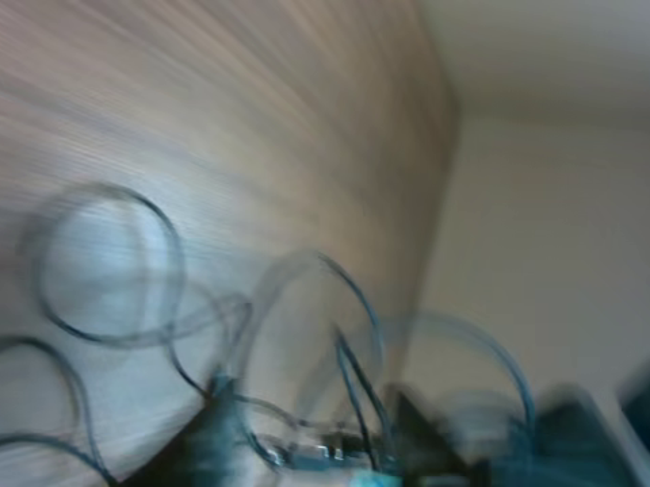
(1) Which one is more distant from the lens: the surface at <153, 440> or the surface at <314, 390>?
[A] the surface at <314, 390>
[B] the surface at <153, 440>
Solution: A
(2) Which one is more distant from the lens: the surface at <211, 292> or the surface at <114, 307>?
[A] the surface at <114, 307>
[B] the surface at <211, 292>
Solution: B
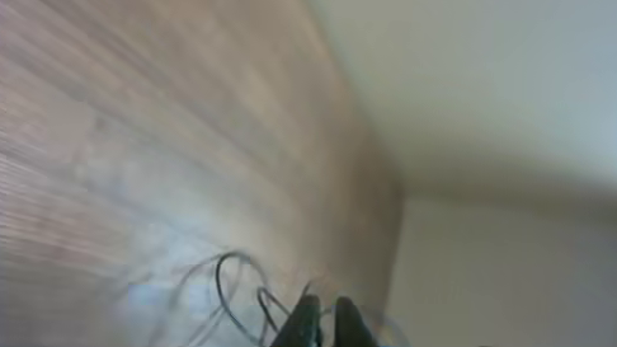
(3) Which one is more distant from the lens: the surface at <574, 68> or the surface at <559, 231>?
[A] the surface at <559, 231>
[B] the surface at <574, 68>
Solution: A
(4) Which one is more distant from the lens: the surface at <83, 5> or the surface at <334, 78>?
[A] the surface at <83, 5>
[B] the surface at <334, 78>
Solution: B
